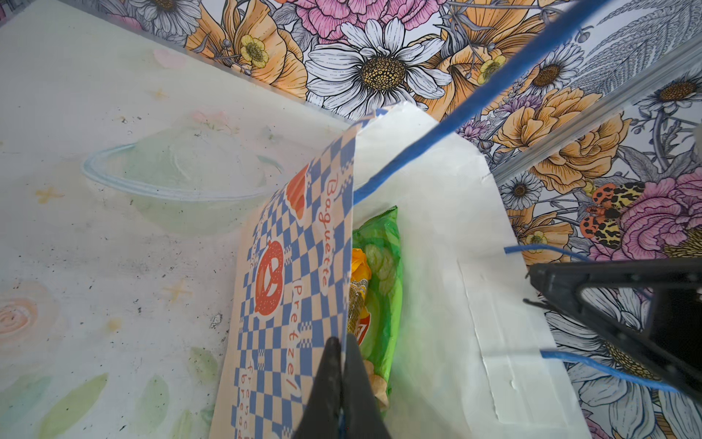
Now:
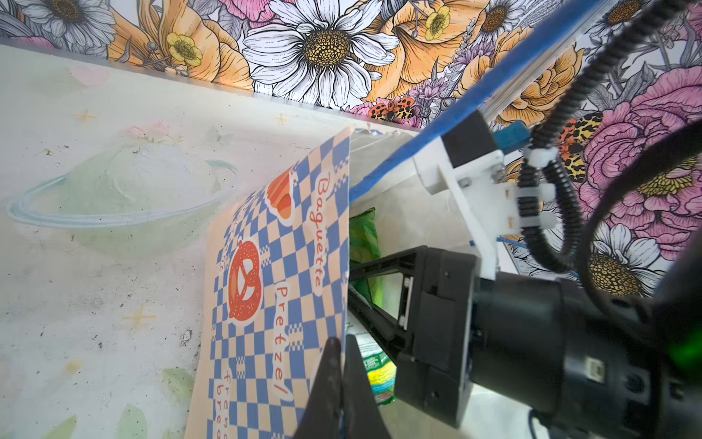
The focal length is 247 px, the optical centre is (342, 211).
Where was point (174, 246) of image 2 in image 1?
[218, 230]
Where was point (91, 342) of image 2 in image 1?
[132, 305]
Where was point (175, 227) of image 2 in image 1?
[221, 212]
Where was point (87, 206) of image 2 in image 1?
[148, 176]
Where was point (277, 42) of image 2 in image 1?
[339, 60]
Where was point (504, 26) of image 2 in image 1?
[554, 84]
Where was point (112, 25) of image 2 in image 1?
[197, 19]
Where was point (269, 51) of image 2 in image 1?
[330, 66]
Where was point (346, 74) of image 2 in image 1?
[395, 100]
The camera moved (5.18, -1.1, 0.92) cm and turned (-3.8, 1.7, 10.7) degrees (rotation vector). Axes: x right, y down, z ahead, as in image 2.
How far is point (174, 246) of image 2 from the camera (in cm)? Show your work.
Match in image 1: (218, 230)
Lens distortion: small
Without the rotation = (218, 230) rotated by (3.8, -1.7, -10.7) degrees = (214, 237)
Shift in x = 214 − 174 = 40 px
Pixels from centre = 214 − 342 = -128 px
Depth = (focal length × move right − pixels from centre × move ahead) / shift = (247 × 5.18 − (-128) × 0.92) / 40 = (1279.46 − (-117.76)) / 40 = 1397.22 / 40 = 34.9 cm
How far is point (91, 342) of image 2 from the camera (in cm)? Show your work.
Match in image 1: (132, 305)
Lens distortion: small, but non-square pixels can throw off triangulation
Depth ≈ 27.8 cm
